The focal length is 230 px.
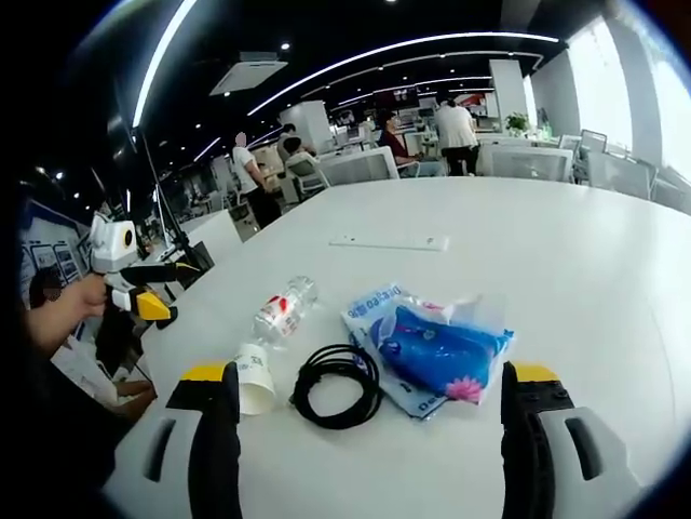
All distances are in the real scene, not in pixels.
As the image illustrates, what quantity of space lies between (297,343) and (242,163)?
9.182 feet

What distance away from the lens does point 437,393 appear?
201 millimetres

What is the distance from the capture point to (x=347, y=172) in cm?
124.1

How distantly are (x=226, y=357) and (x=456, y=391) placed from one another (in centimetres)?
38.6

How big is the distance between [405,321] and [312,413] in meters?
0.16

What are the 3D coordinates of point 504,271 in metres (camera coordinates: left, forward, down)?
(-0.261, 0.360, 0.019)

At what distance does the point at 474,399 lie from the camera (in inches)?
6.73

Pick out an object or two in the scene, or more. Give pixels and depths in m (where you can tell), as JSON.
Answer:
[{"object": "cup", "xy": [255, 380], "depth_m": 0.230}, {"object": "white power strip", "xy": [389, 243], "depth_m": 0.545}, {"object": "black cable", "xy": [338, 385]}, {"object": "blue packet", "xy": [436, 350], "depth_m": 0.220}]

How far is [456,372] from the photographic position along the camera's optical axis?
195mm

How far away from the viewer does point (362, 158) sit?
1.16 metres

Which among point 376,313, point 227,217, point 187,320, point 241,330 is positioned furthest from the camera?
point 227,217

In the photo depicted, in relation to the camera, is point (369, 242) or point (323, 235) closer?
point (369, 242)

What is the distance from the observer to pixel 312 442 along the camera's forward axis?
20.1cm

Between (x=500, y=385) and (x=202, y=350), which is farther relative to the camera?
(x=202, y=350)

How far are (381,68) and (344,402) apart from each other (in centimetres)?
582.9

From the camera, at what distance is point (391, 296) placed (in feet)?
1.21

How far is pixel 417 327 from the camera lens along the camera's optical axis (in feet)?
0.81

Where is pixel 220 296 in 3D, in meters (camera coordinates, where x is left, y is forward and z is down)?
(0.390, 0.532, 0.096)
